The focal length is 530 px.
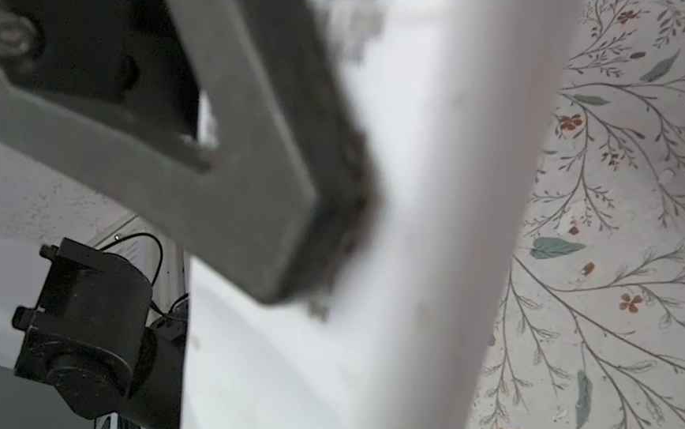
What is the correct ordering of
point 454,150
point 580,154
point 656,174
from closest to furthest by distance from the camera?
point 454,150 < point 656,174 < point 580,154

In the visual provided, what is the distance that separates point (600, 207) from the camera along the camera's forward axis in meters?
0.352

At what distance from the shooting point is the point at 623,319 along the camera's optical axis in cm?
29.8

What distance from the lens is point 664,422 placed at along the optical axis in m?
0.256

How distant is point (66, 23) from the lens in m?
0.086

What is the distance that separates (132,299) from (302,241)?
0.331 m

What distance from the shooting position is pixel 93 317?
0.320 meters

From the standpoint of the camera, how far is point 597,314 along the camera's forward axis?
30.7cm

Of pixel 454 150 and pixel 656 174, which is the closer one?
pixel 454 150

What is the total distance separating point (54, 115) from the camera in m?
0.077

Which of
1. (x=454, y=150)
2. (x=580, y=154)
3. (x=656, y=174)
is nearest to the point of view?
(x=454, y=150)

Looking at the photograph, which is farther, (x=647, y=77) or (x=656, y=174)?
(x=647, y=77)

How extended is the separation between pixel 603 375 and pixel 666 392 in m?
0.030

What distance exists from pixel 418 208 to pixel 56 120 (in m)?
0.057

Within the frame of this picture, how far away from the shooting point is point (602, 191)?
35.9 cm

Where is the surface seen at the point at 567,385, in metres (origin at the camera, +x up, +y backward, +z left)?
(-0.090, -0.289, -0.126)

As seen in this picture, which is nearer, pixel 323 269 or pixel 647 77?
pixel 323 269

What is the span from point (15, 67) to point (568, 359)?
0.973 ft

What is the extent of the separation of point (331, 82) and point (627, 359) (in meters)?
0.292

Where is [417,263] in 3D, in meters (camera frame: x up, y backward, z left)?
(-0.004, -0.048, -0.007)

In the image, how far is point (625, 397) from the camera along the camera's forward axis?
27.1 cm

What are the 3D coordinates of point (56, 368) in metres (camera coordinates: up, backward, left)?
(-0.087, -0.304, 0.172)

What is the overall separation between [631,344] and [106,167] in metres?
0.298
